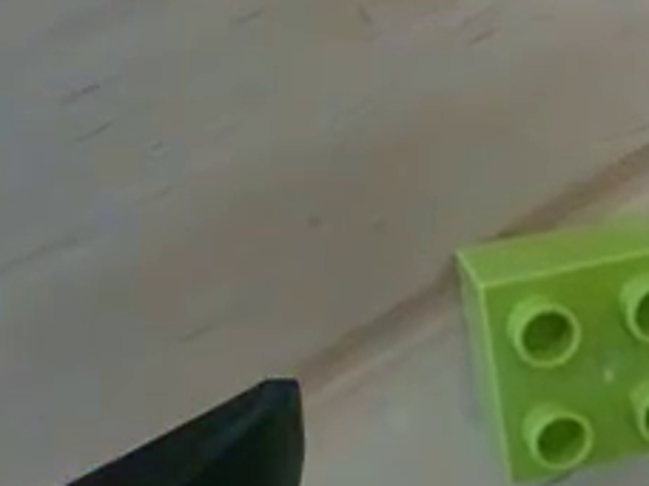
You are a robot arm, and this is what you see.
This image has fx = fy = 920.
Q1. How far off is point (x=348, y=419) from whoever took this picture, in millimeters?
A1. 148mm

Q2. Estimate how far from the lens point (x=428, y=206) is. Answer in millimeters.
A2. 139mm

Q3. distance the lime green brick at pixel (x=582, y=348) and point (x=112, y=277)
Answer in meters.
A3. 0.068m

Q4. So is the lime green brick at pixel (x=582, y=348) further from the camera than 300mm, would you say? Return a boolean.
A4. false

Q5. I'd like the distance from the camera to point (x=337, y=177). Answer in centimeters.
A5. 13.8cm

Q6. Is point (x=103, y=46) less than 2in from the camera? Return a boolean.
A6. false

